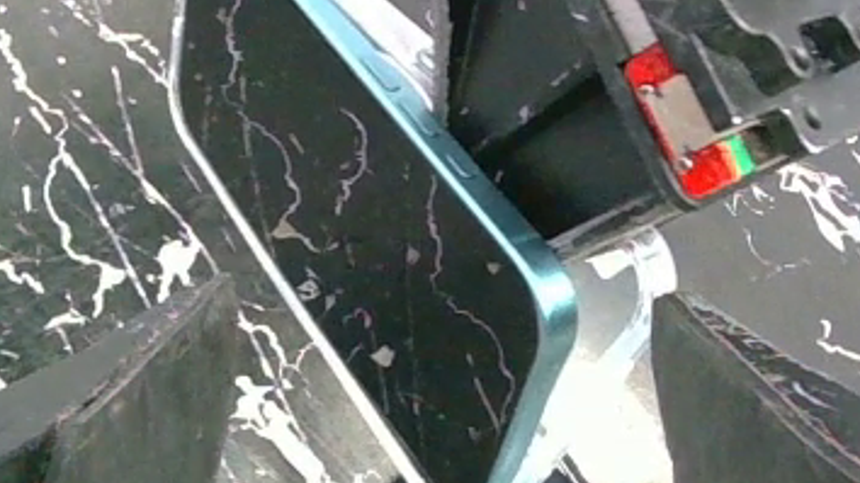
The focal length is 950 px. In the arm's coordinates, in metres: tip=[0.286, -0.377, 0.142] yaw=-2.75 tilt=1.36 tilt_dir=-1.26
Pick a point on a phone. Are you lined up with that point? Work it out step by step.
Phone: at (440, 307)
Going straight down, the gripper lands at: (286, 467)
Offset right in the image ≈ 0.005 m
Offset up in the image ≈ 0.010 m
Image right, in the arm's axes = (cos(yaw), sin(yaw)) = (cos(-2.75), sin(-2.75)) = (-0.924, -0.382)
Image up, in the arm's axes = (-sin(yaw), cos(yaw)) = (0.382, -0.924)
Move = offset right × image right + offset up × image up = 0.005 × (-0.924, -0.382) + 0.010 × (0.382, -0.924) = (-0.001, -0.011) m
New position = tip + move = (0.286, -0.377) + (-0.001, -0.011) = (0.285, -0.388) m
Distance to move = √((-0.001)² + (-0.011)²) = 0.011 m
Lined up (within 0.02 m)? 0.011 < 0.02, so yes
